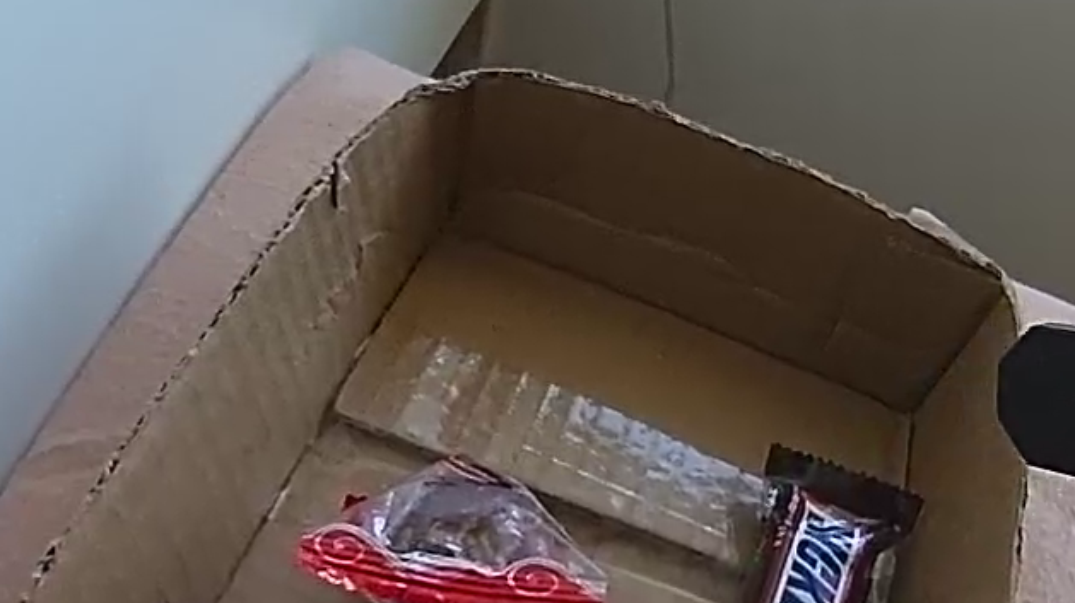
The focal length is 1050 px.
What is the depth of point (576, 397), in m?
0.279
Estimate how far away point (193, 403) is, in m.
0.208
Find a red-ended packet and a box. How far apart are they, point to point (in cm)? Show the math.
Red-ended packet: at (455, 537), depth ≈ 19.7 cm
Box: at (530, 275), depth ≈ 30.4 cm
Offset in the image plane ≈ 6.9 cm
Depth offset = 30.4 - 19.7 = 10.7 cm
Distance = √(offset in the image plane² + depth offset²) = √(6.9² + 10.7²) = 12.7 cm
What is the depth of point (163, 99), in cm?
27.9
